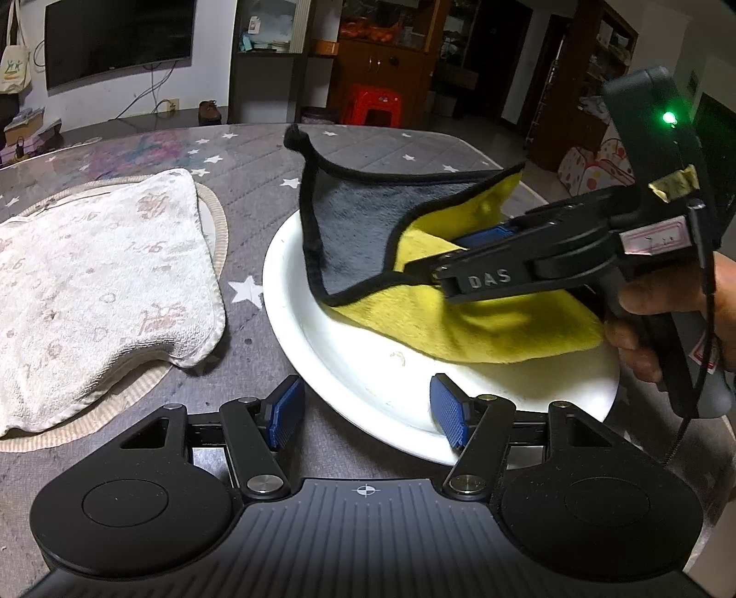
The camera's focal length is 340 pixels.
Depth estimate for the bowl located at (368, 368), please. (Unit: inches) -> 7.2
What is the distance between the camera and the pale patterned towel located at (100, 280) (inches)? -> 7.7
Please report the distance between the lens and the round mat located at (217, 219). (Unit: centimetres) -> 26.7
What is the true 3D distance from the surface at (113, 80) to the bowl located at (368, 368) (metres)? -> 2.431
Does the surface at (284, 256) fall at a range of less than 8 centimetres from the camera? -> No.
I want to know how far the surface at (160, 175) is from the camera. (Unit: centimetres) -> 30.3
